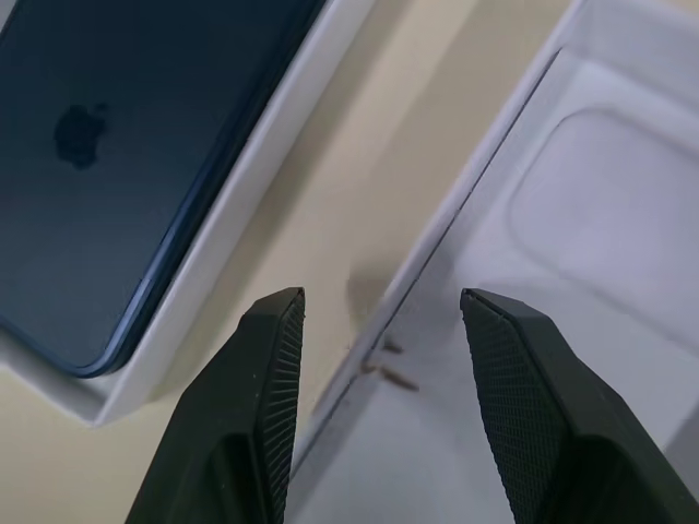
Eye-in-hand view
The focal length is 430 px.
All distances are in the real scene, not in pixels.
range the spot at (650, 141) to the spot at (603, 383) = 7.8 cm
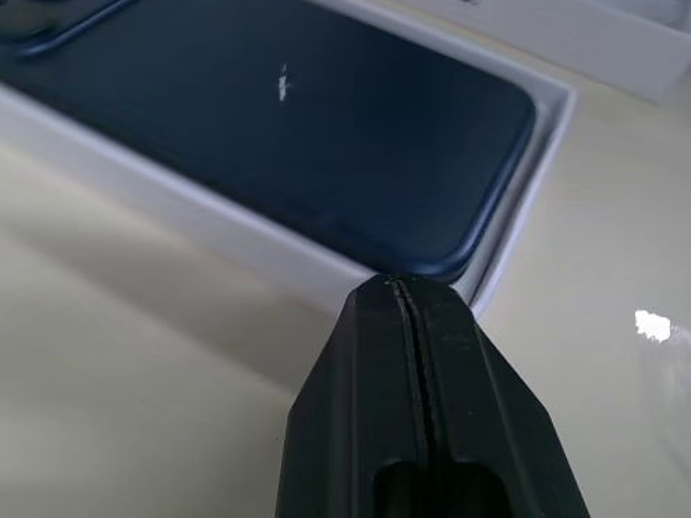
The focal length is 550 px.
range the spot at (80, 210) to the spot at (478, 6) = 15.4 cm
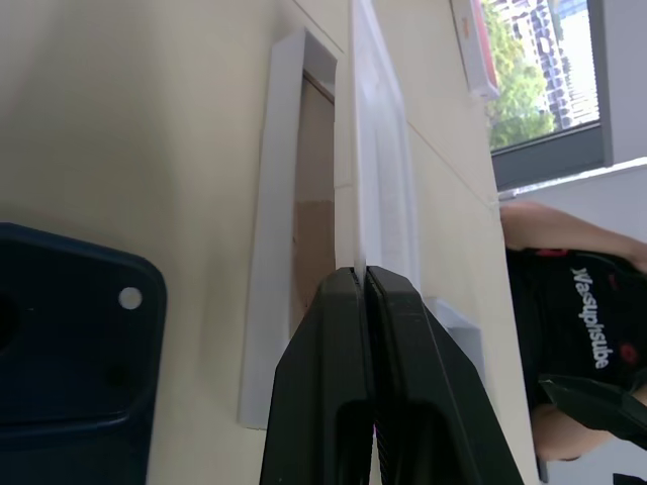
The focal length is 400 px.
range the spot at (16, 196) to the spot at (214, 126) = 7.2 cm
